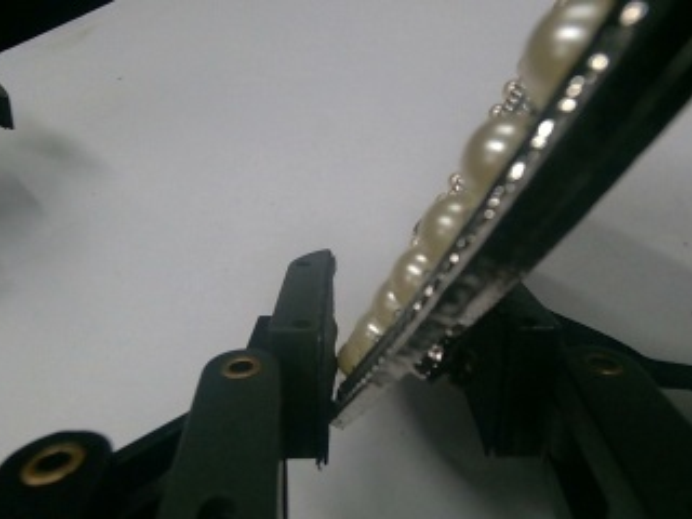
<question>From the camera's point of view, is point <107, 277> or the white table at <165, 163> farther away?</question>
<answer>white table at <165, 163></answer>
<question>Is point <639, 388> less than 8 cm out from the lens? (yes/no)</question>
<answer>Yes</answer>
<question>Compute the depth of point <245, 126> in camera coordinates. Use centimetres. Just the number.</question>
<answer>24.5</answer>
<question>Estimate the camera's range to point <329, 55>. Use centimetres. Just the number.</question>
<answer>27.9</answer>
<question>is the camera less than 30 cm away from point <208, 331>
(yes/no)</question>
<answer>Yes</answer>
